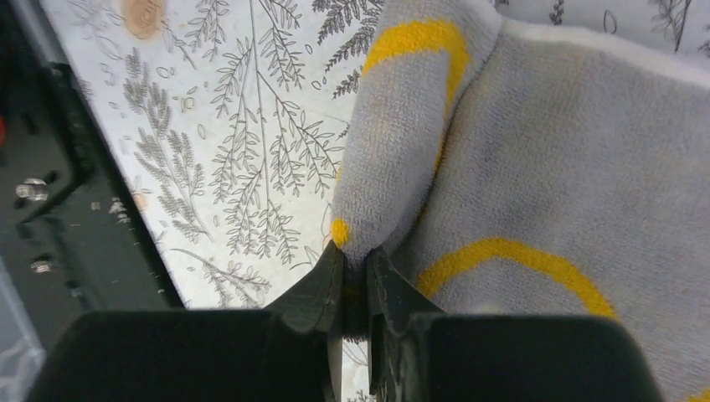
the spot at (169, 244) camera depth ... 20.4 cm
the spot at (23, 165) camera depth ... 22.2 cm
the spot at (40, 216) camera depth ... 23.0 cm
the spot at (440, 267) camera depth ... 13.8 cm
the spot at (610, 74) camera depth ... 12.0 cm
the spot at (446, 143) camera depth ... 14.0 cm
est. distance the spot at (610, 74) to the spot at (440, 267) ... 8.8 cm
